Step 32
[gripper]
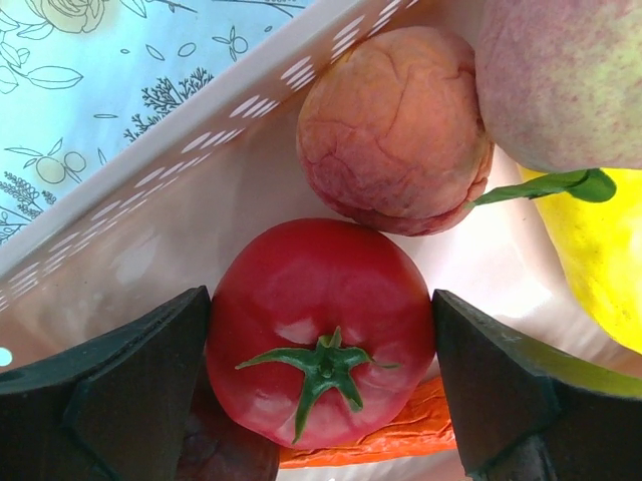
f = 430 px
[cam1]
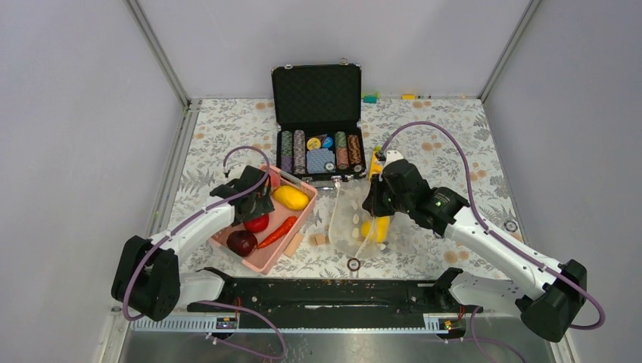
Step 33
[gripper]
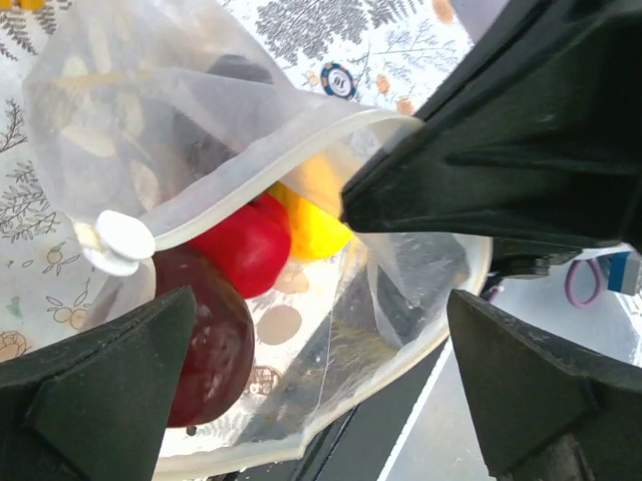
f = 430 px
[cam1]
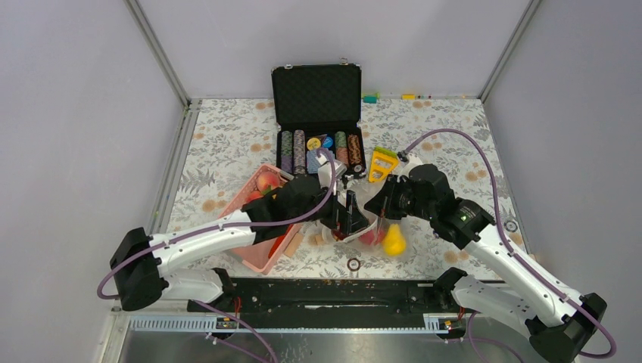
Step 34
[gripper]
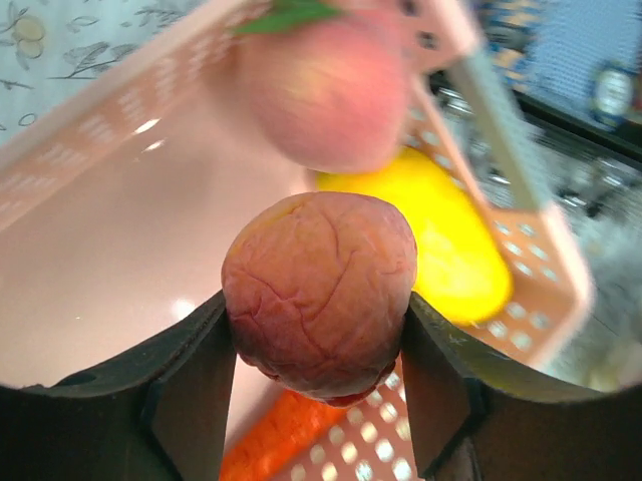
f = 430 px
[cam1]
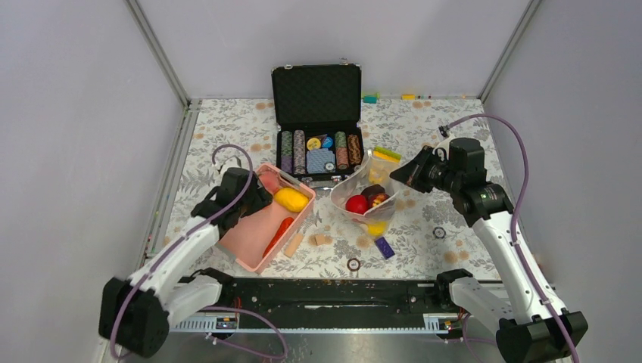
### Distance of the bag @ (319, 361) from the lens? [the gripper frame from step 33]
14.4 in

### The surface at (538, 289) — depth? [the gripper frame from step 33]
22.4 in

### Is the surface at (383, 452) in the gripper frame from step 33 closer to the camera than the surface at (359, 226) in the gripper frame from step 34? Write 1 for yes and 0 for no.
0

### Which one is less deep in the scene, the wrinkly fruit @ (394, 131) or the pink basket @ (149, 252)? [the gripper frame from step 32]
The wrinkly fruit

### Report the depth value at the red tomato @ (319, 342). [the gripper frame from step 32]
4.7 in

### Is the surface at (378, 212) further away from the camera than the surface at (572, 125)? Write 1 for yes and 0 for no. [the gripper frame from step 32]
1

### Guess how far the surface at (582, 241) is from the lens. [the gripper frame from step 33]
4.9 in

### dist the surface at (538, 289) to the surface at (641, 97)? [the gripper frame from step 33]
20.6 in

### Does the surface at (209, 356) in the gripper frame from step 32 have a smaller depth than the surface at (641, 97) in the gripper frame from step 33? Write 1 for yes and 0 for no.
0

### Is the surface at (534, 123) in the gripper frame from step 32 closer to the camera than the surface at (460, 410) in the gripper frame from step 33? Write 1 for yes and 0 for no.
1

